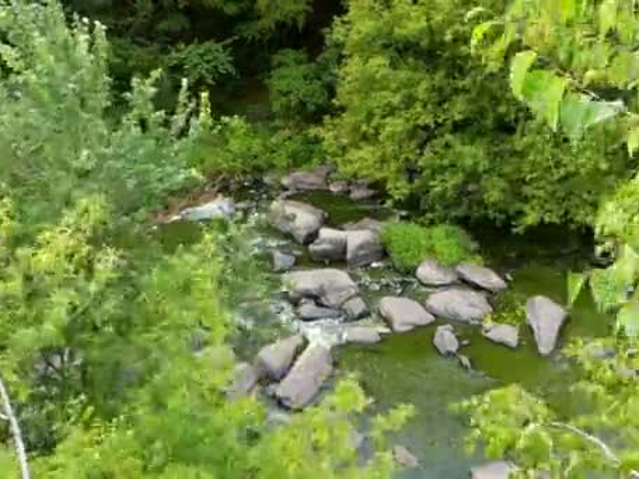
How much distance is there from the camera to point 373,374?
334 inches

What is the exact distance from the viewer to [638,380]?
3.72 meters

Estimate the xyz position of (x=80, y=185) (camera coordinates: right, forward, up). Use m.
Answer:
(-1.46, 5.30, 0.33)

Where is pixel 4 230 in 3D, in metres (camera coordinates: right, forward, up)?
(-1.62, 4.45, 0.05)

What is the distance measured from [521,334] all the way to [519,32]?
740cm

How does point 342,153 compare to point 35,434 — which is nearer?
point 35,434

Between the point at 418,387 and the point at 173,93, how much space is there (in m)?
8.09

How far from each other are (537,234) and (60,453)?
8.73 metres

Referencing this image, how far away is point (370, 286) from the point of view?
32.9ft

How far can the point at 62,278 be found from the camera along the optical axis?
14.4ft

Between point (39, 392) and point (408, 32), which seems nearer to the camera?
point (39, 392)

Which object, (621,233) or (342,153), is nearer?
(621,233)

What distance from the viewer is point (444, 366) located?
8.62m

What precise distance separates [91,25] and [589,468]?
12.4 metres

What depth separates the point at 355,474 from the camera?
4.28 m

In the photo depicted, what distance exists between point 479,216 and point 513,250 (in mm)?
601

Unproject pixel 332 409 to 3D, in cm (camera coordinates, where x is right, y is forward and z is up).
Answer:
(7, 450, -88)

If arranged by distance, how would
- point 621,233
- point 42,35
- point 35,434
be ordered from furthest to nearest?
point 42,35
point 35,434
point 621,233

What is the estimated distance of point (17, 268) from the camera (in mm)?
4358

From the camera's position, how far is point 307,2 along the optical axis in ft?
47.6

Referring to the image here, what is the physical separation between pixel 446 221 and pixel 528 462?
7.65 meters

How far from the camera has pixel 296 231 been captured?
36.3 feet

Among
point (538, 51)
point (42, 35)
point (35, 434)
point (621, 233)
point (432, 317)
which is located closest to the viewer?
point (538, 51)
